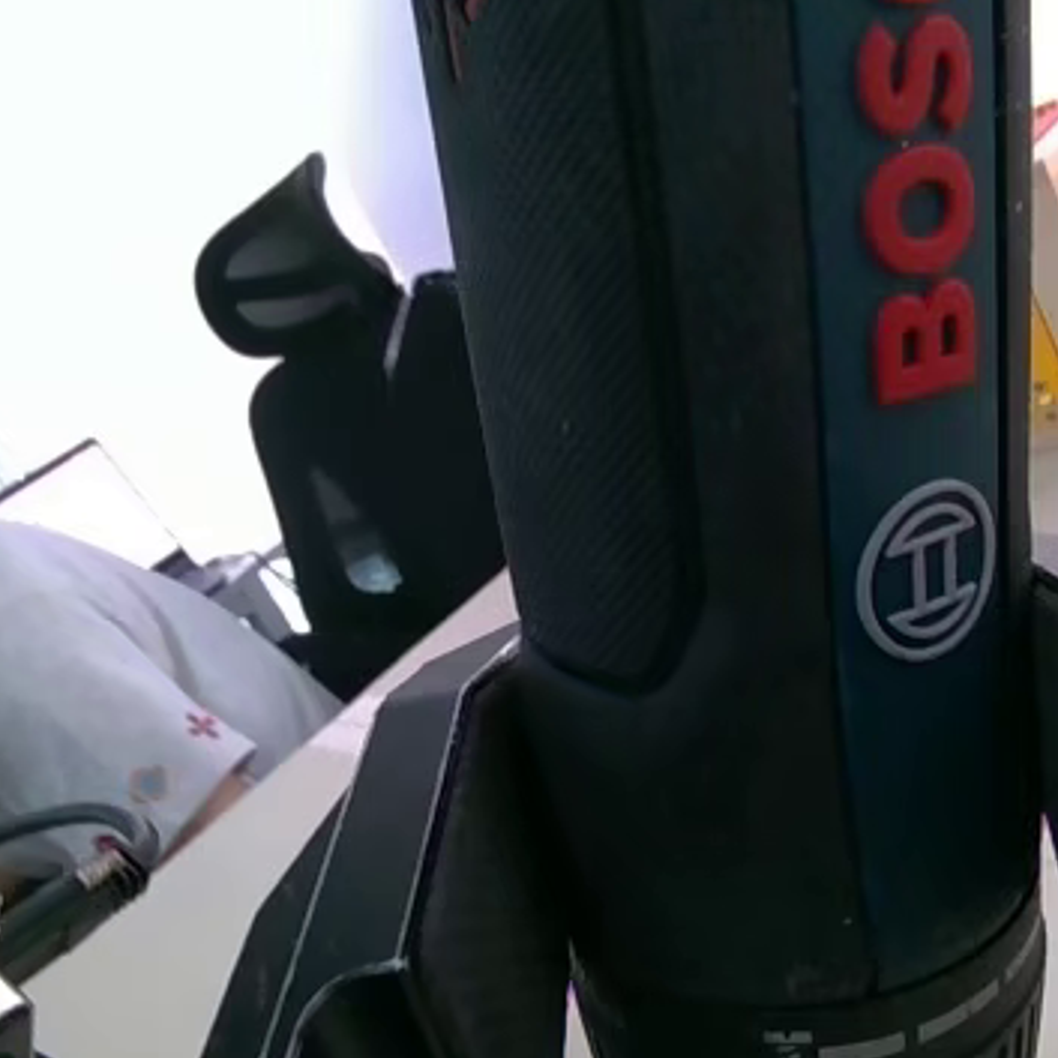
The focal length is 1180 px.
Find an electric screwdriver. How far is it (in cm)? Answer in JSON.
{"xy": [729, 76], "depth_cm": 5.9}
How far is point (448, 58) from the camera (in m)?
0.066
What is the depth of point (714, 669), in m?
0.071
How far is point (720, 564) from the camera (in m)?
0.068
